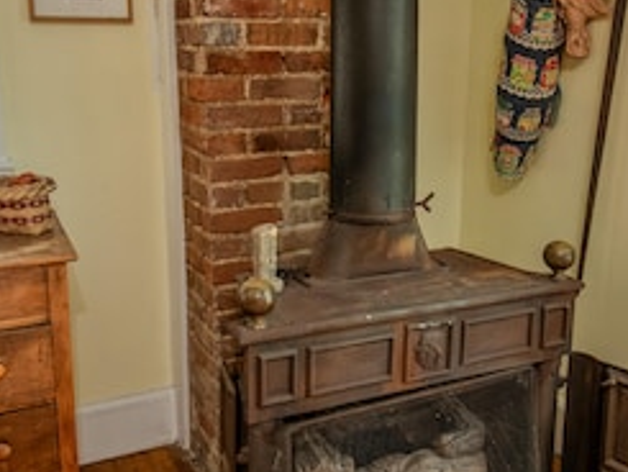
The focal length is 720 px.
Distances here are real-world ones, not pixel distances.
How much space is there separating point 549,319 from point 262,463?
0.74 meters

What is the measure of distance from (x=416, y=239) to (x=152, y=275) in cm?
97

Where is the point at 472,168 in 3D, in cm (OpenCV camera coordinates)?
(58, -25, 256)

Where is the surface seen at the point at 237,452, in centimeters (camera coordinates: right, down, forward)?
(-16, 45, 155)

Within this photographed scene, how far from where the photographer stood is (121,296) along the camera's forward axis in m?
2.35

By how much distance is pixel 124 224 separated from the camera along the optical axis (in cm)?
230

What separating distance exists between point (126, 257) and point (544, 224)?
4.35 ft

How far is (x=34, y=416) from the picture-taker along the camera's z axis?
1746 millimetres

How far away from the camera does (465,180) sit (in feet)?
8.57

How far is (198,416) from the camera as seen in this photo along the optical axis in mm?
2304

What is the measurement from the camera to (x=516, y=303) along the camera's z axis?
1.65 meters

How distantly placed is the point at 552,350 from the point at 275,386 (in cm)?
71

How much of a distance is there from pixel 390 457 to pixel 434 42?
1.40 meters

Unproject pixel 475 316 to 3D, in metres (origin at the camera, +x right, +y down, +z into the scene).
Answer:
(0.36, 0.18, 1.61)

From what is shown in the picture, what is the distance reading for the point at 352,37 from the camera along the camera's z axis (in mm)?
1654

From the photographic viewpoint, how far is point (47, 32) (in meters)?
2.07

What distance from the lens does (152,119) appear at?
224 centimetres
